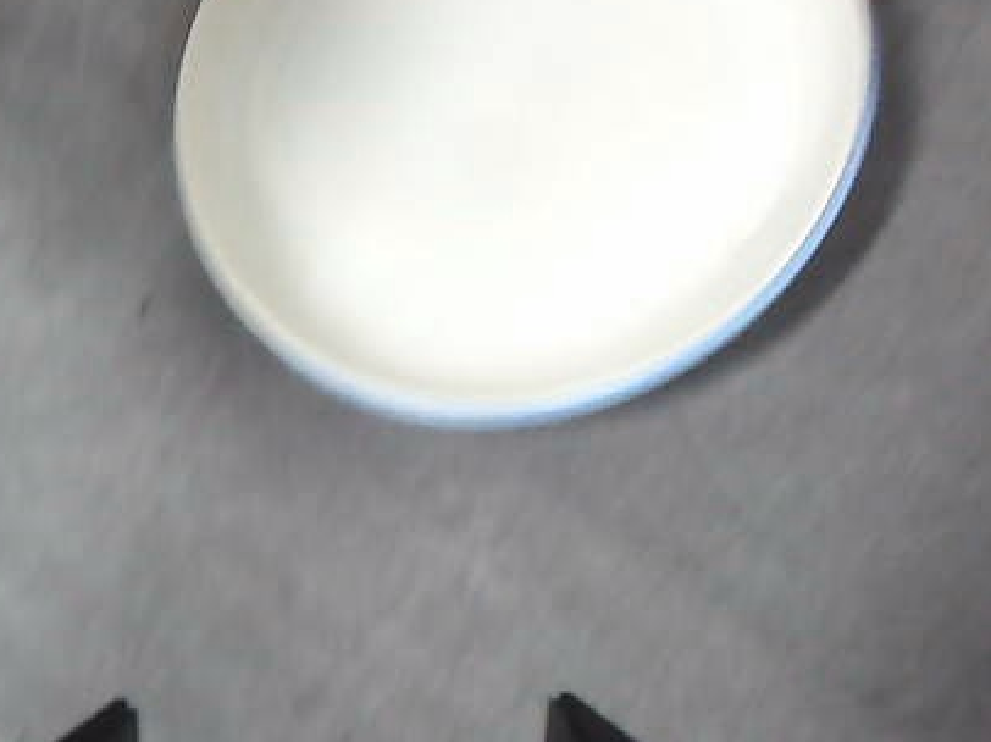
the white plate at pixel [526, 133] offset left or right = 5.9 centimetres to the right
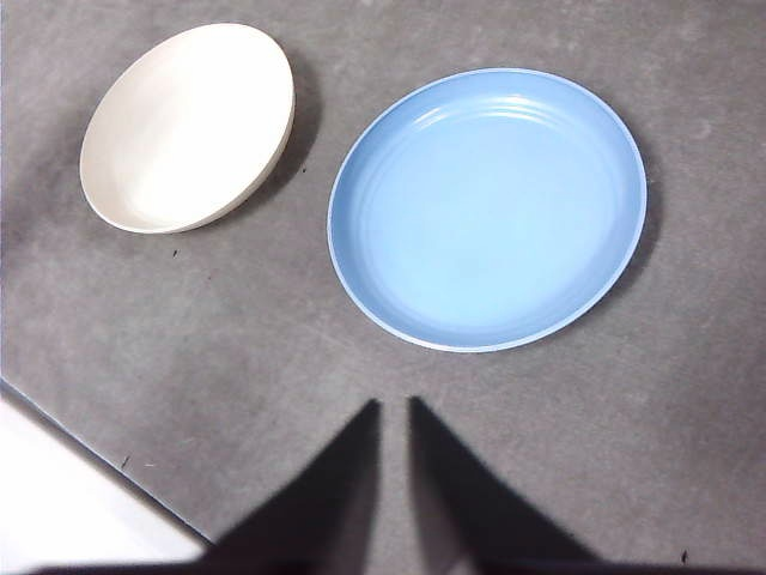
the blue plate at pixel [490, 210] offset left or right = 6.4 centimetres to the right
